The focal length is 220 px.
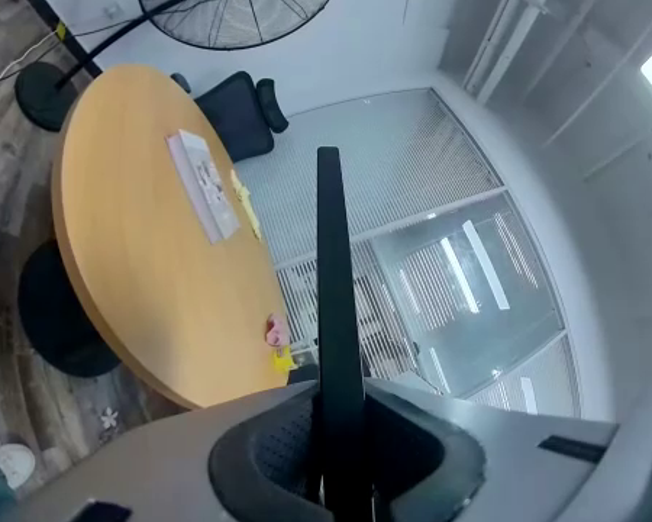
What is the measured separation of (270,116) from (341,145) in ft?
1.640

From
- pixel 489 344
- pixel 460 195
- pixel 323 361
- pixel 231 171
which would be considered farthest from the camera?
pixel 460 195

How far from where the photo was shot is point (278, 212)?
1.283m

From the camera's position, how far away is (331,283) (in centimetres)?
9.6

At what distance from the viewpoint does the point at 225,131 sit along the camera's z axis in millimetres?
1142

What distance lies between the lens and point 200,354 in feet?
1.020

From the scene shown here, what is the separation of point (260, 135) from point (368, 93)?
0.973 meters

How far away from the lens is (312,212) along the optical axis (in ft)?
4.179

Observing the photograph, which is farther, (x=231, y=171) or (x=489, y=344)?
(x=489, y=344)

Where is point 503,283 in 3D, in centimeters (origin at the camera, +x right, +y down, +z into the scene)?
(110.9, 13.2, 112.6)

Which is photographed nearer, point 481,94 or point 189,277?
point 189,277

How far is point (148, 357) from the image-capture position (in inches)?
8.18

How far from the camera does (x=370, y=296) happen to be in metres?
1.166

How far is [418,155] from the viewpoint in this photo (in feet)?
4.430

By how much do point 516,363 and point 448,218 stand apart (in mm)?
1023

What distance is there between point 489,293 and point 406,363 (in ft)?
2.180

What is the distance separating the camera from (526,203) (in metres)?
1.218

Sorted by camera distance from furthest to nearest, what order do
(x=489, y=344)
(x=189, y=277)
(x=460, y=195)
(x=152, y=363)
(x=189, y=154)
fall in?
(x=460, y=195) > (x=489, y=344) > (x=189, y=154) > (x=189, y=277) > (x=152, y=363)

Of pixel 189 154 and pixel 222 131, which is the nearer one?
pixel 189 154

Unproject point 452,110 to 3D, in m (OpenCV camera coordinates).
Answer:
(1.013, -1.242, 1.431)

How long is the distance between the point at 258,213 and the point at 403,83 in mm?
1648

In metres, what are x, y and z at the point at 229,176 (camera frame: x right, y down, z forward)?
(-0.396, -0.349, 0.836)

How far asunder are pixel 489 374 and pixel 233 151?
2.044 meters
